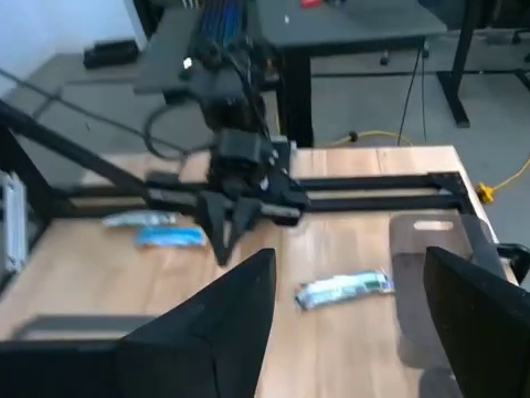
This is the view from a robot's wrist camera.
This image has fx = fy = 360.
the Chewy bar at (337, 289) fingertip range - 16.7 in.
